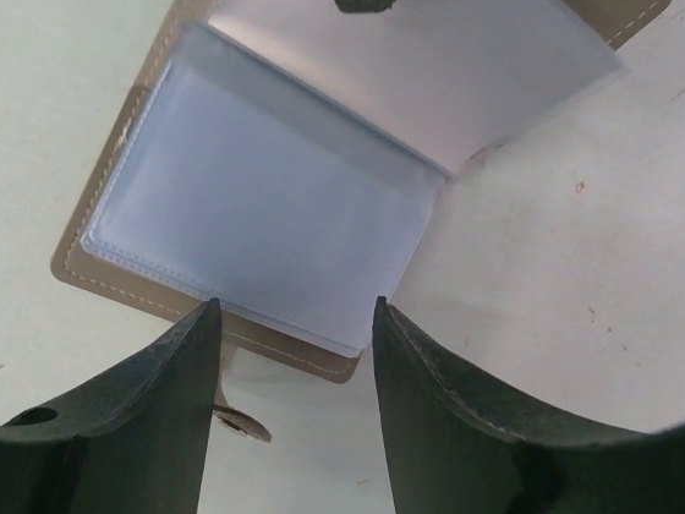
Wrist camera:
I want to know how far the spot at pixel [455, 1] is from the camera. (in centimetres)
The spot at pixel [455, 1] sits about 12.7 cm away.
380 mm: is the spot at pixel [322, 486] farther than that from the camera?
nope
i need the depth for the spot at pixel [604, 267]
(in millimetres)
Roughly 229 mm.
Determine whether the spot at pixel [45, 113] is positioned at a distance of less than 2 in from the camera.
nope
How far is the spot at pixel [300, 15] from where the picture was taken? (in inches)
The camera is 5.3 in from the spot at pixel [300, 15].
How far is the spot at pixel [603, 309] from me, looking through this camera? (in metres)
It's about 0.236 m away.
